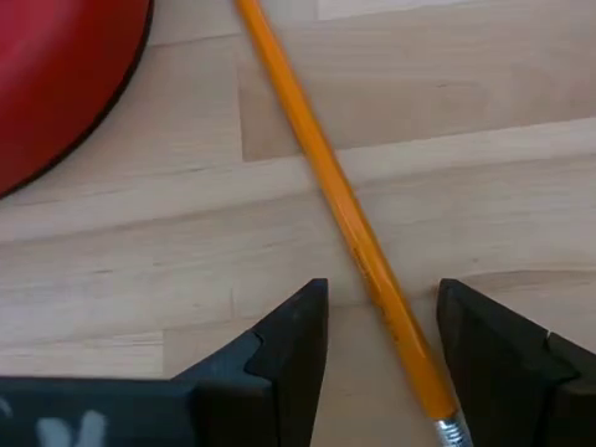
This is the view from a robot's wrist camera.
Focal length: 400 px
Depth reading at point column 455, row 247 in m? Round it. 0.10
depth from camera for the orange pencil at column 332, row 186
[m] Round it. 0.11
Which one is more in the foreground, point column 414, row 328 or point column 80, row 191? point column 414, row 328
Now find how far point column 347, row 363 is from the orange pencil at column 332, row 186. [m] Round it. 0.05
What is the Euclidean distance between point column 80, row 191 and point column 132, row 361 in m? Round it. 0.05
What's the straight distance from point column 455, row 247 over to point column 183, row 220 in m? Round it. 0.08
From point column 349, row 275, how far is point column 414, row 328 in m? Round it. 0.02
